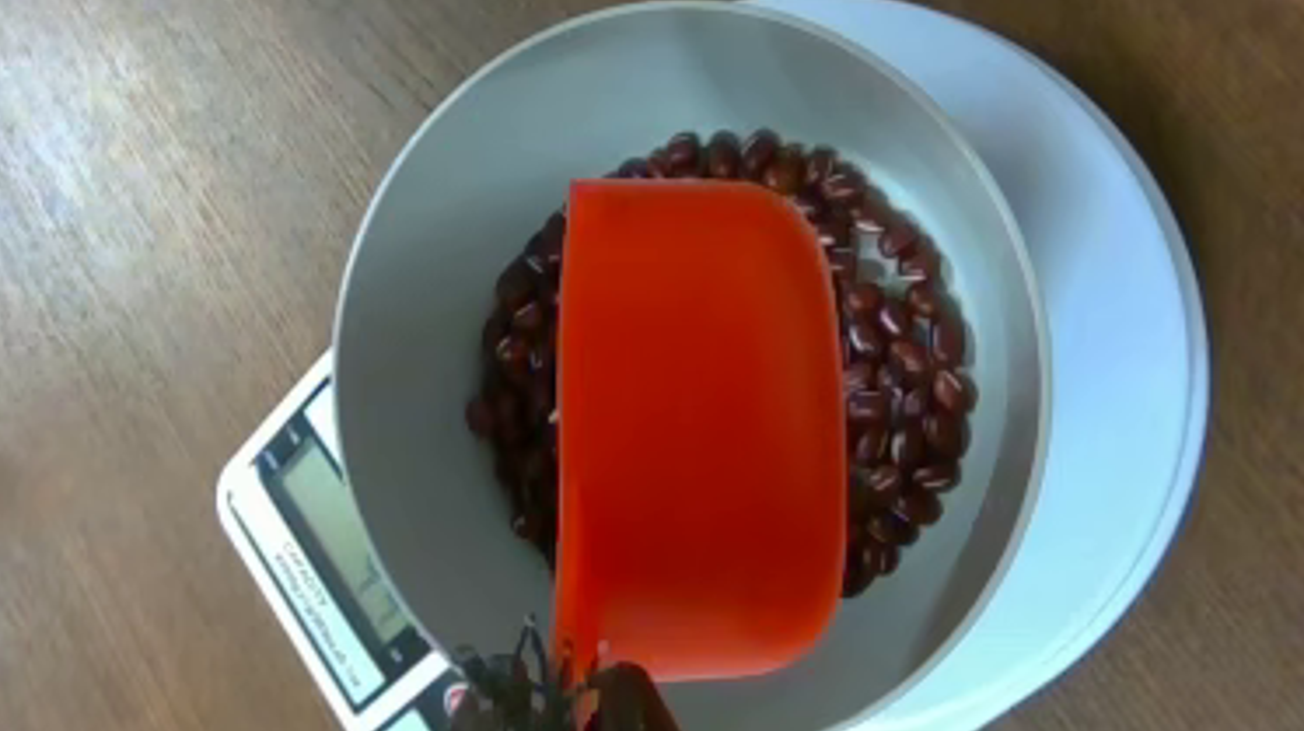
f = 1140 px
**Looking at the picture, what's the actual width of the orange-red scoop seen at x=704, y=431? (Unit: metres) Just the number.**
0.028

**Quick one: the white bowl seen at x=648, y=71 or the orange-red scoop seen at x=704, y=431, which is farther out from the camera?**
white bowl

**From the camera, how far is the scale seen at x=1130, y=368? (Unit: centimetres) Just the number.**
19.5

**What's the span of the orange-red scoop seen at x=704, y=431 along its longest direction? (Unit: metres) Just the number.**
0.051

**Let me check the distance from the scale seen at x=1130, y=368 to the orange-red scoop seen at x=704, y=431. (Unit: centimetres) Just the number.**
11.9

